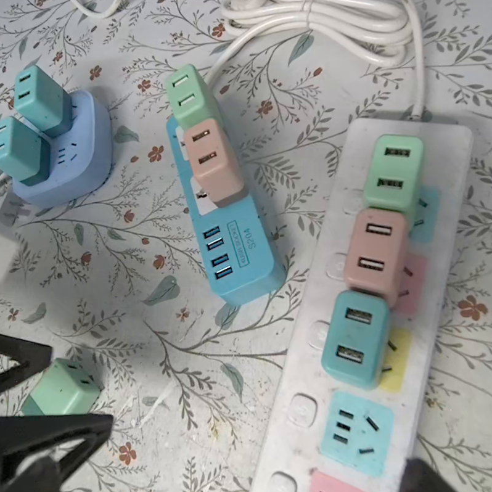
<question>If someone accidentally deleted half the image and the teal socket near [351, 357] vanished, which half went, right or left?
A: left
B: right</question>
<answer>B</answer>
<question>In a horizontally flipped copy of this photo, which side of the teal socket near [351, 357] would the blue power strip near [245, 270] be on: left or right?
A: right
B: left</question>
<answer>A</answer>
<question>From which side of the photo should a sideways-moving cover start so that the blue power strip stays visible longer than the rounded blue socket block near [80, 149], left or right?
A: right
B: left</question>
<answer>B</answer>
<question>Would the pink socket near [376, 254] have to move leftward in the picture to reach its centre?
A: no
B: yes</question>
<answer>B</answer>
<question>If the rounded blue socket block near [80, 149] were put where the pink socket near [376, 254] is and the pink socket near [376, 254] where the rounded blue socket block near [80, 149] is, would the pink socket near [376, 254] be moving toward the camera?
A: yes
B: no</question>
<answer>B</answer>
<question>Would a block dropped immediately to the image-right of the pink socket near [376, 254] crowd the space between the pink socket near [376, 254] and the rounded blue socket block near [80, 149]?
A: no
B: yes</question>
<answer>A</answer>
